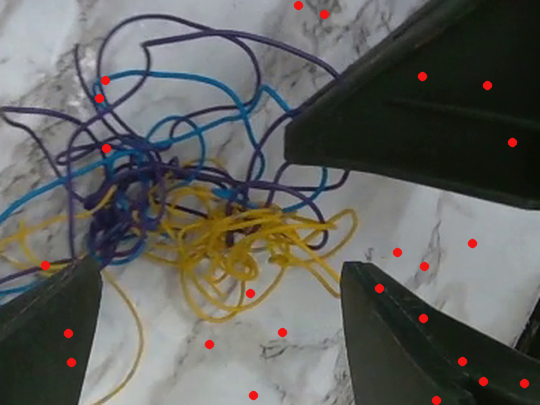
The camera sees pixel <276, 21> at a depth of 287 mm.
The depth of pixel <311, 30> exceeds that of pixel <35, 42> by 56 mm.
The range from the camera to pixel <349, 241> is 292 mm.
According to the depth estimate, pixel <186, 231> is 256 mm from the camera.
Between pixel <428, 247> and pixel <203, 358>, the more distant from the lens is pixel <428, 247>.
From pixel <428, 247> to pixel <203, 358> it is 133 mm.
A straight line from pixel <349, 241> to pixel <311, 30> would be 107 mm long.
